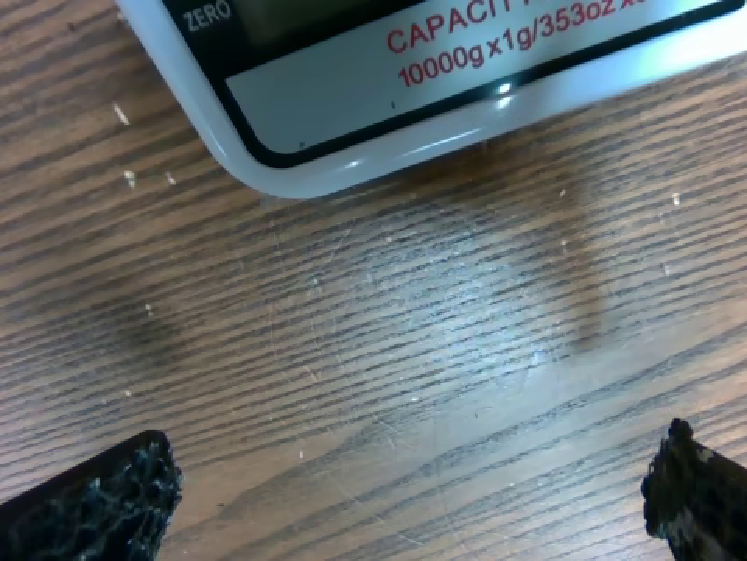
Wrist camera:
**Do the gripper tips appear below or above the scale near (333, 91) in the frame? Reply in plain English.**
In the frame, the gripper tips are below the scale near (333, 91).

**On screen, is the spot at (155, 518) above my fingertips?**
No.

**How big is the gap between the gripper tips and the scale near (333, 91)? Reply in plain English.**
Straight-line range from the fingertips to the scale near (333, 91): 6.6 cm.

